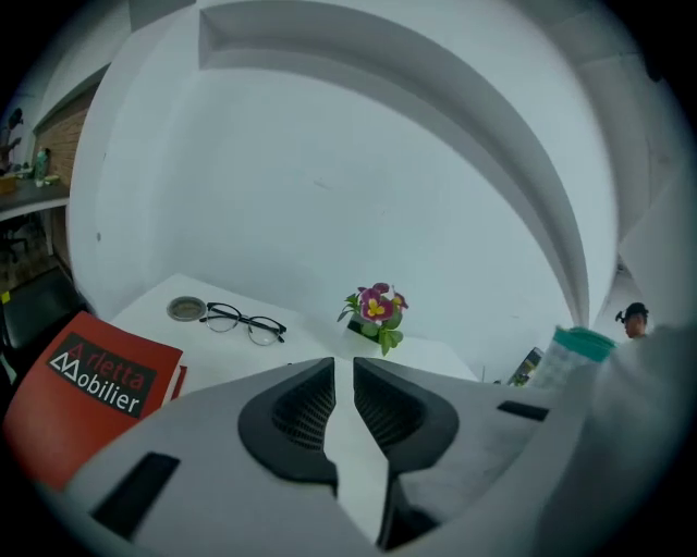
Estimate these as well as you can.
- How far off is point (244,370) from whoever took this picture? A rough figure will do.
- 18 centimetres
- Give the depth of point (359,233) relative to the camera. A rough figure will do.
- 43 centimetres
- For the log: distance between point (316,311) and point (359,233)? A rough figure will do.
- 26 centimetres
